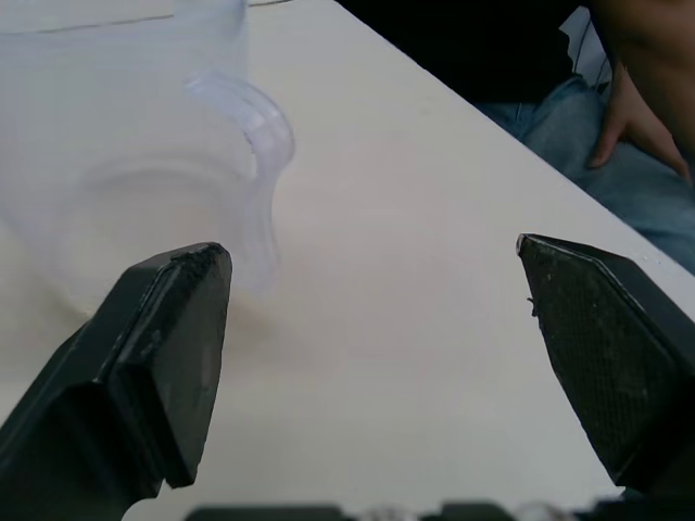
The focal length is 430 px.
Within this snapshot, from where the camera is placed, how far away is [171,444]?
0.064 m

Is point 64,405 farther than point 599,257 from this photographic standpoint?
No

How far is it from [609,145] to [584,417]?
2.335 feet

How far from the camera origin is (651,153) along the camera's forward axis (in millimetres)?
626

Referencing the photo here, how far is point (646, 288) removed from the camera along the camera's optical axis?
6.7cm

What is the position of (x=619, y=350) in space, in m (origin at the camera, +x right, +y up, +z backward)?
(0.043, -0.015, -0.066)

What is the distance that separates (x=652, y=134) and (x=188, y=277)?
751 mm

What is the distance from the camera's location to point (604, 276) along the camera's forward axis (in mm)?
68

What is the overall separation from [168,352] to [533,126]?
31.63 inches

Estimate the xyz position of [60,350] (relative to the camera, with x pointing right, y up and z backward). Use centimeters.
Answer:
(-4.2, -1.3, -6.1)

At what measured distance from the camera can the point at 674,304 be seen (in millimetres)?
65

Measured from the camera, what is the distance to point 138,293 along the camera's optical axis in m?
0.066

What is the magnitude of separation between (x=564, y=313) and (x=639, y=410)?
0.021 m

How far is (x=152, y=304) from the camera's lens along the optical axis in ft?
0.211

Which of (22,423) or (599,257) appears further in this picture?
(599,257)

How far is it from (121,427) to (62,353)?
1.4 centimetres

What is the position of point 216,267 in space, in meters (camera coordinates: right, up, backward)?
(-0.027, -0.002, -0.088)

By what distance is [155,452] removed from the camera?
0.064m

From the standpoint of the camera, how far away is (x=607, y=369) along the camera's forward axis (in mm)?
69
